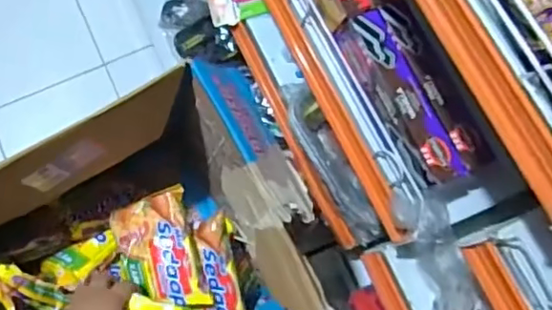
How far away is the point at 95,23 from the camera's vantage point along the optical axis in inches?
50.51

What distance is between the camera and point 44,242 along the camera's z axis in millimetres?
722

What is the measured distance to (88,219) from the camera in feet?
2.414

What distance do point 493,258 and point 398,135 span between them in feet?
0.550

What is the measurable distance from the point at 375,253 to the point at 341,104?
21.8 cm

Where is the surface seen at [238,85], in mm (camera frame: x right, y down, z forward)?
(-44, -78, 626)

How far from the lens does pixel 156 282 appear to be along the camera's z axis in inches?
27.02

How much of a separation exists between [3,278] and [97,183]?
0.664 feet

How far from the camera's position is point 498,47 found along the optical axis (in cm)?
47.2

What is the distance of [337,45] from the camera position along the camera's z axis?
742 millimetres

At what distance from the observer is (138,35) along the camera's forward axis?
129.7 cm

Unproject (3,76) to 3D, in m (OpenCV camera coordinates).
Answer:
(-0.652, -0.183, 1.231)

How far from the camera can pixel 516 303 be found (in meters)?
0.610

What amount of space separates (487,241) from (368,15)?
28.2 centimetres

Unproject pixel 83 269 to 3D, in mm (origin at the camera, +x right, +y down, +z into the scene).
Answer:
(-247, 148, 702)

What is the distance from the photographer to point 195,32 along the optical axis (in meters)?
1.196

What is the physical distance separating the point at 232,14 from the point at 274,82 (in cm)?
13.9

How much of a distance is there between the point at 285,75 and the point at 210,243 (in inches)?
14.11
